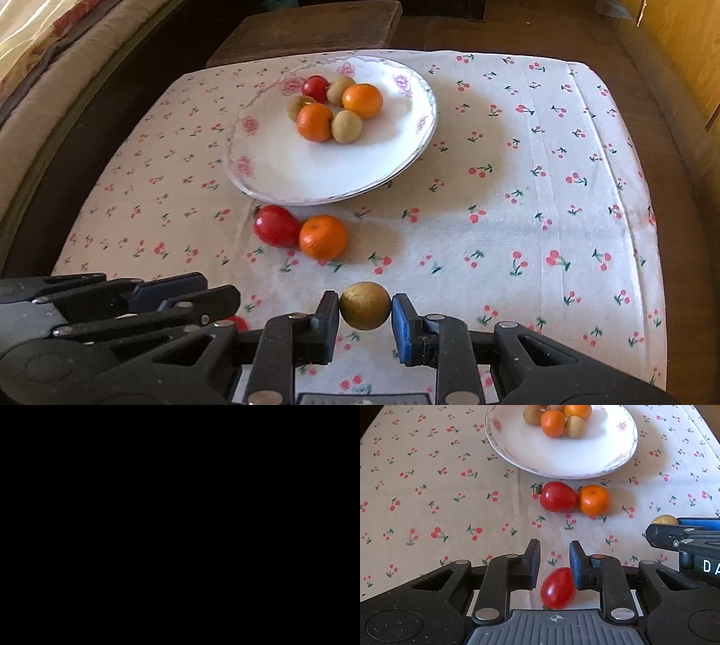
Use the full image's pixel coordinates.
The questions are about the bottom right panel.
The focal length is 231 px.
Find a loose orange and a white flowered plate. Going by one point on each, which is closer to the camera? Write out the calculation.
Loose orange: at (594, 500), depth ≈ 22.0 cm
White flowered plate: at (557, 458), depth ≈ 26.7 cm
Depths: 22.0 < 26.7
Closer to the camera: loose orange
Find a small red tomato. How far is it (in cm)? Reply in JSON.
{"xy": [557, 588], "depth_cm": 17.1}
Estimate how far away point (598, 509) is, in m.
0.22
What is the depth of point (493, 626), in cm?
5.5
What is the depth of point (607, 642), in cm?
4.9
